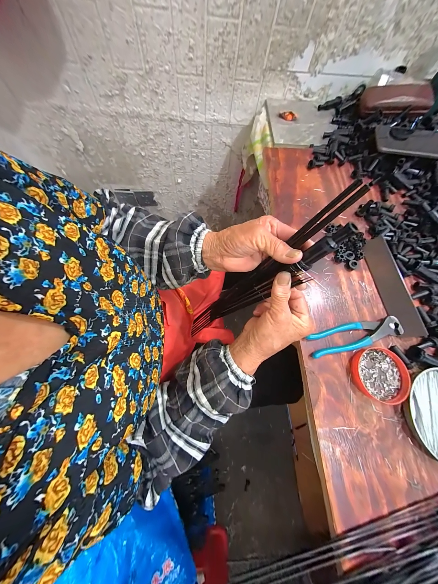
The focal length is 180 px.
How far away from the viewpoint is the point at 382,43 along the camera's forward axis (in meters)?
0.46

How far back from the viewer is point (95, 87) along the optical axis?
0.52m

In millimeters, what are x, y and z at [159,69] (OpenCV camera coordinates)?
(-158, -596, 493)

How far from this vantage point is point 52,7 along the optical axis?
39.6 cm

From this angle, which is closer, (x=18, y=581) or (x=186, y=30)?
(x=18, y=581)

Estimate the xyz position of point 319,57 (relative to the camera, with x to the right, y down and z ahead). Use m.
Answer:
(0.265, -0.621, 0.489)

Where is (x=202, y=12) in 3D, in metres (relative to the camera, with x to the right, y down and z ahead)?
(-0.036, -0.621, 0.410)

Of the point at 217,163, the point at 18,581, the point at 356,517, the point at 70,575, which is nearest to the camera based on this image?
the point at 18,581

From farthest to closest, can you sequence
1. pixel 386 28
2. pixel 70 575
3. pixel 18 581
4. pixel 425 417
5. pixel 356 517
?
pixel 386 28 → pixel 70 575 → pixel 425 417 → pixel 356 517 → pixel 18 581

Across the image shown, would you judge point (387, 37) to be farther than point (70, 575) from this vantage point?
Yes

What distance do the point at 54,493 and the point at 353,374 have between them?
0.37 m

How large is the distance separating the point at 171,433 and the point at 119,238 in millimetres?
272

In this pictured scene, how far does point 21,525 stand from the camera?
0.11 metres

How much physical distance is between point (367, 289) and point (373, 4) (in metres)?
0.65

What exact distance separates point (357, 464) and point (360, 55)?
922 mm

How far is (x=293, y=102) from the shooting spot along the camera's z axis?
1.855ft

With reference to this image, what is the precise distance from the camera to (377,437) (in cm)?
27.2

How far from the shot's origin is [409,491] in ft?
0.83

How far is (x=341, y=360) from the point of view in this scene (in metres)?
0.30

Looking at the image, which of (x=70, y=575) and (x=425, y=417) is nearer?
(x=425, y=417)

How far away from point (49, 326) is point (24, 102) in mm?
828

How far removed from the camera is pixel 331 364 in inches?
11.81

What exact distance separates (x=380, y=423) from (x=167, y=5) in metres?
0.91
